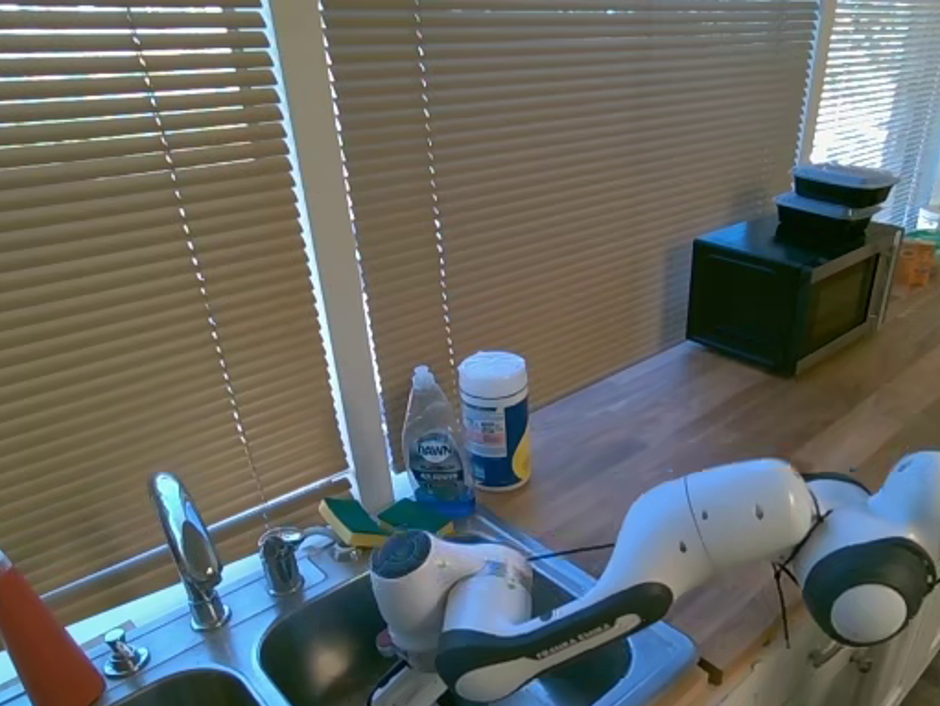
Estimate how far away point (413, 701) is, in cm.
92.0
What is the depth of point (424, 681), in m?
0.926
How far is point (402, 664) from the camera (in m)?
0.894
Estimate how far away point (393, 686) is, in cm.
88.7
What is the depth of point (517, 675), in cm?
76.0
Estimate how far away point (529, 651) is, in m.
0.744
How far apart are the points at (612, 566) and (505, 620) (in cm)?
12.9
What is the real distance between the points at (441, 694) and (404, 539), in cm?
27.0
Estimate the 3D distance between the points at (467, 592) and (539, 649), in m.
0.109
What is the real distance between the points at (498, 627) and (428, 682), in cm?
22.3
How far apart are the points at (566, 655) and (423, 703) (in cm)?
27.7
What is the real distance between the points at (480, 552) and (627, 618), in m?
0.192
